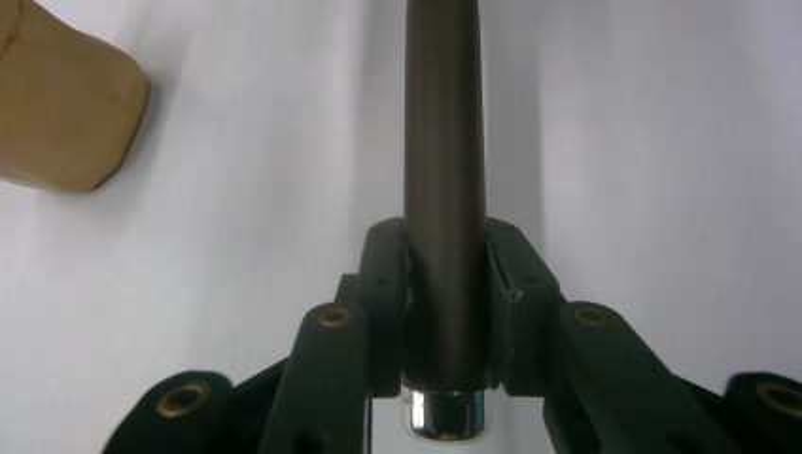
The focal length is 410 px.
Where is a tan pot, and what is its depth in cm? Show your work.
Location: (74, 84)
Edges: (73, 29), (73, 190)
Size in pixels = 190 - 29 = 161 px
Physical size: about 7.2 cm
Distance = focal length * physical size / size in pixels = 410 * 7.2 / 161 = 18.3 cm
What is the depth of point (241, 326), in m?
0.157
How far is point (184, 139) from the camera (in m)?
0.199
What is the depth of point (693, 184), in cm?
13.0
